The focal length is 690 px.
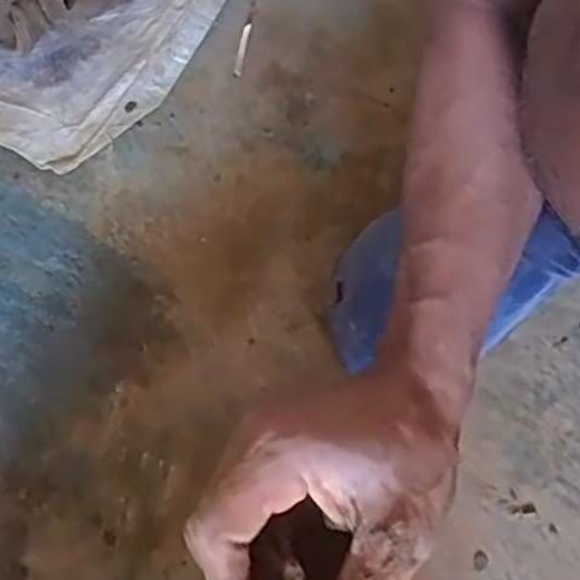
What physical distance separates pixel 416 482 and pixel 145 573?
0.665 feet

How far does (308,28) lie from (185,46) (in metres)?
0.109

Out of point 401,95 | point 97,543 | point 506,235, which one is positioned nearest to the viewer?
point 506,235

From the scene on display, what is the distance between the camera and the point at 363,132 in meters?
0.556

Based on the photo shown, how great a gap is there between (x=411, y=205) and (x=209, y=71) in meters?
0.248

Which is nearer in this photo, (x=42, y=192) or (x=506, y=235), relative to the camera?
(x=506, y=235)

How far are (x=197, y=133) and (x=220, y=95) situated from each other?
0.042 metres

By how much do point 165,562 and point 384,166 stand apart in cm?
31.8

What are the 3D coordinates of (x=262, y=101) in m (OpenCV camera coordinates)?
(-0.022, -0.152, 0.548)

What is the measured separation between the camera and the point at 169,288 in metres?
0.489

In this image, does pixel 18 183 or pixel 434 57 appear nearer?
pixel 434 57

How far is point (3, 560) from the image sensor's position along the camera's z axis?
41.4cm

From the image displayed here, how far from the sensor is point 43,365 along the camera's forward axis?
45.5 cm

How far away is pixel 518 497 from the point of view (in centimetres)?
49.0

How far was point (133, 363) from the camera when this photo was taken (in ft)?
1.532

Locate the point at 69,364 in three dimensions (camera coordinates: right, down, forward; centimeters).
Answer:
(-14.9, 5.0, 45.8)

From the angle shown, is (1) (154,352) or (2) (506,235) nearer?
(2) (506,235)

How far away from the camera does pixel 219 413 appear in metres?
0.467

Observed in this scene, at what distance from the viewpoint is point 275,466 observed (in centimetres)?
29.4

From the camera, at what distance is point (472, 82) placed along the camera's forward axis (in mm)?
368

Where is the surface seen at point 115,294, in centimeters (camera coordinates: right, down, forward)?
(-12.3, 0.3, 47.9)

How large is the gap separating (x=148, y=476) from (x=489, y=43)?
0.318 meters

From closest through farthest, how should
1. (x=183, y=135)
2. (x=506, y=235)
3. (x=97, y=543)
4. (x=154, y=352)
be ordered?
(x=506, y=235), (x=97, y=543), (x=154, y=352), (x=183, y=135)
